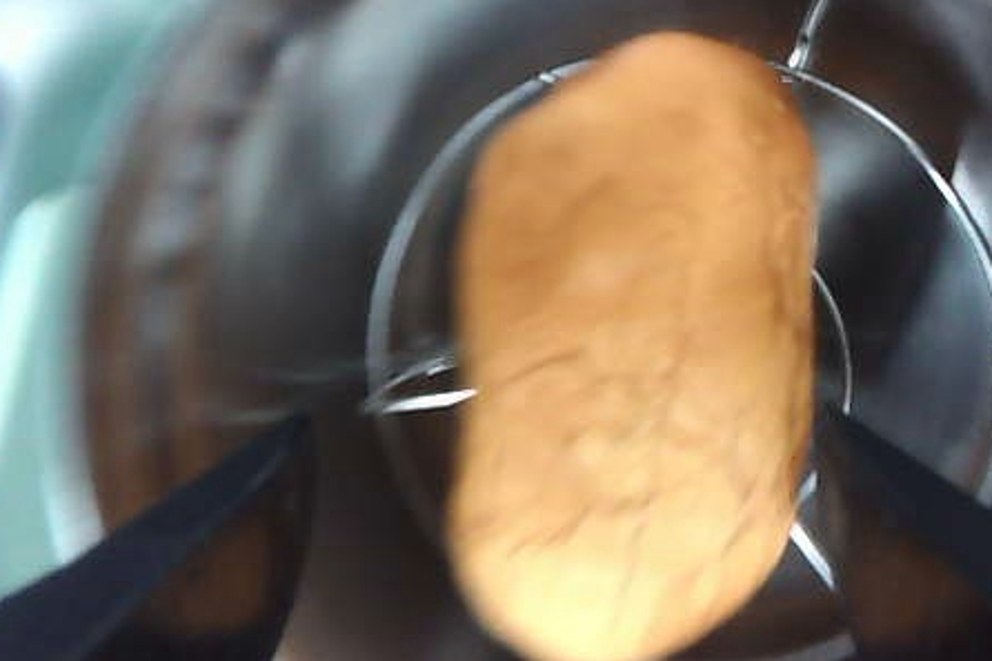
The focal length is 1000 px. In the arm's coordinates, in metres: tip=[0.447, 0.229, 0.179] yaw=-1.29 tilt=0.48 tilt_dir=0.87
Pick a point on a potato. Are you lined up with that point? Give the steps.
Potato: at (632, 354)
Going straight down, the gripper lands at: (585, 430)
Error right in the image: about 0.006 m
Error up in the image: about 0.010 m
Image right, in the arm's axes = (cos(yaw), sin(yaw)) = (cos(-1.29), sin(-1.29)) = (0.277, -0.961)
Image up, in the arm's axes = (-sin(yaw), cos(yaw)) = (0.961, 0.277)
Move = error right * image right + error up * image up = 0.006 * (0.277, -0.961) + 0.010 * (0.961, 0.277) = (0.011, -0.003) m
New position = tip + move = (0.447, 0.229) + (0.011, -0.003) = (0.458, 0.226) m
Length of the move = sqrt(0.011^2 + (-0.003)^2) = 0.011 m
Lined up (within 0.02 m)? 0.011 < 0.02, so yes
